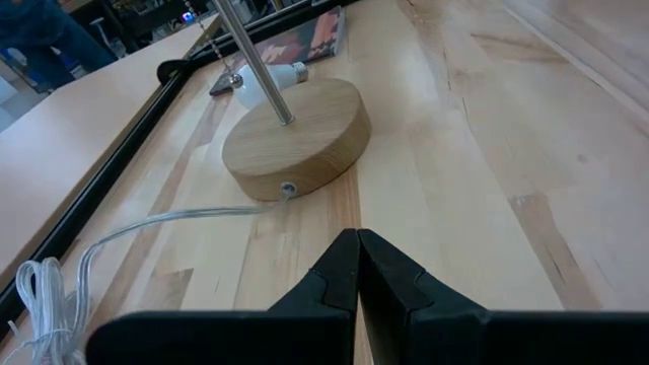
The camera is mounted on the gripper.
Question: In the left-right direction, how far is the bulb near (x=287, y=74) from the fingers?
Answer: Just about 6.1 cm to the left.

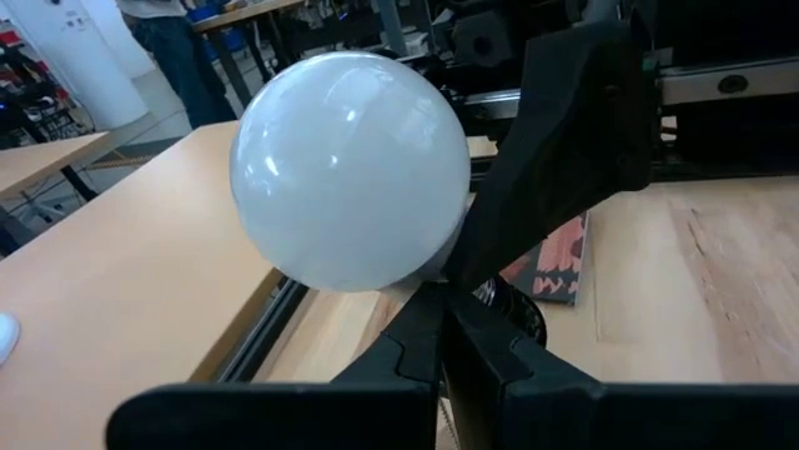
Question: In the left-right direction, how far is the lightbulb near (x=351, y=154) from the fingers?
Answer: Just about 2.2 cm to the left.

